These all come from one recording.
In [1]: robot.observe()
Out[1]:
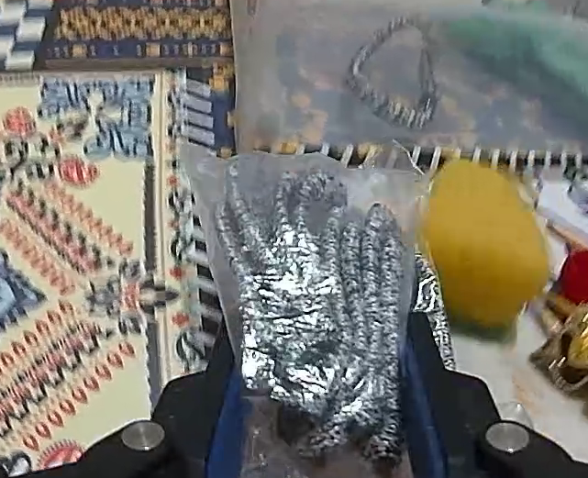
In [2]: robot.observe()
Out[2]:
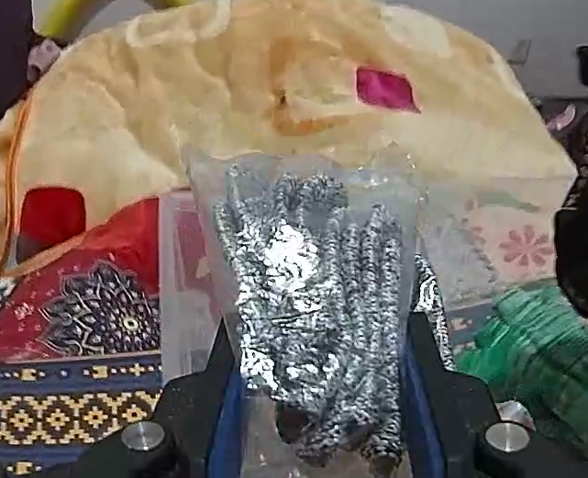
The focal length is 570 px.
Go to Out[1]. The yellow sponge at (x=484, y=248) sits 14.7 cm from the camera.
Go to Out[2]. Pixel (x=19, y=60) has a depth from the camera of 71.1 cm.
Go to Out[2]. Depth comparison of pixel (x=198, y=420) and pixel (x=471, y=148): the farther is pixel (x=471, y=148).
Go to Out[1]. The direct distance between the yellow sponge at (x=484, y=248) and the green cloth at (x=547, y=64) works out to 10.0 cm.
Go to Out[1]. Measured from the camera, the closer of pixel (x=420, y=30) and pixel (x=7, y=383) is pixel (x=7, y=383).
